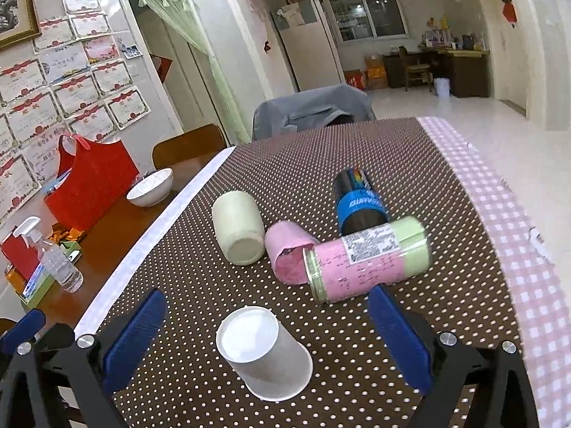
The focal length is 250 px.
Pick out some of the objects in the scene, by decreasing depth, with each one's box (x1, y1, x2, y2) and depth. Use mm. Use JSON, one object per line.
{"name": "brown wooden chair", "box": [399, 46, 432, 92], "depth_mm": 3170}
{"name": "white trash bin", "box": [434, 78, 450, 99], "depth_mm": 2568}
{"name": "brown wooden chair", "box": [152, 124, 227, 169], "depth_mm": 1078}
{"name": "red bag", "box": [44, 134, 138, 231], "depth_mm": 851}
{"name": "white bowl", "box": [126, 168, 173, 207], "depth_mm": 670}
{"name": "white cup", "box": [212, 190, 265, 265], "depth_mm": 345}
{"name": "pink cup", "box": [264, 220, 319, 285], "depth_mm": 301}
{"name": "black bottle", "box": [333, 168, 388, 236], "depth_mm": 296}
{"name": "white cup", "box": [216, 306, 313, 401], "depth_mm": 172}

